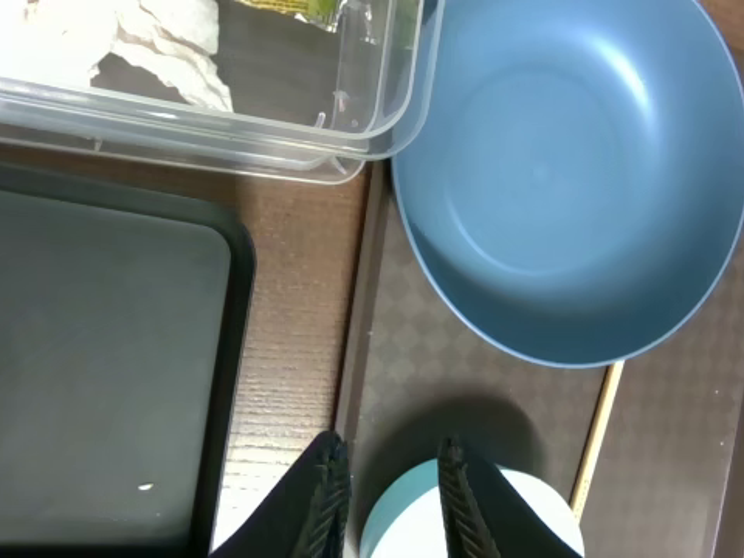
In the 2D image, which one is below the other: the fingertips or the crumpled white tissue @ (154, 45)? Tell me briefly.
In the 2D image, the fingertips are below the crumpled white tissue @ (154, 45).
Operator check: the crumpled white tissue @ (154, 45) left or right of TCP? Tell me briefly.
My answer: left.
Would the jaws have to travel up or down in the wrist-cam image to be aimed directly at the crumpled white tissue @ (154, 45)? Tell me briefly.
The gripper should go up.
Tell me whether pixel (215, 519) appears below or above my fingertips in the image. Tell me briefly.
In the image, pixel (215, 519) is below the fingertips.
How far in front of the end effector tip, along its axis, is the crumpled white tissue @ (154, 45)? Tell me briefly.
151 mm forward.
